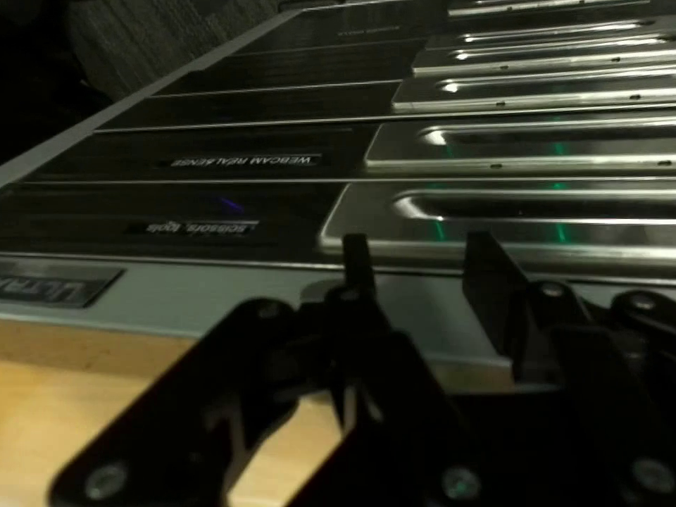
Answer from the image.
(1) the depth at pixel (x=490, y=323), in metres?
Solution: Roughly 0.132 metres from the viewpoint.
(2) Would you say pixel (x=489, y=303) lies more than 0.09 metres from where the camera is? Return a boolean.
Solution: true
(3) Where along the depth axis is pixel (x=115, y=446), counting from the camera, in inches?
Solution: That's 3.2 inches.
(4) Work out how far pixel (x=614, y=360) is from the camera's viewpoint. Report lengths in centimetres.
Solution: Somewhere near 9.0 centimetres.
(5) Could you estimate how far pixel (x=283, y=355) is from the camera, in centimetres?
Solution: Pixel (x=283, y=355) sits about 10.7 centimetres away.
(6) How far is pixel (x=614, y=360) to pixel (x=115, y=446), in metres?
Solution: Roughly 0.085 metres in a straight line.
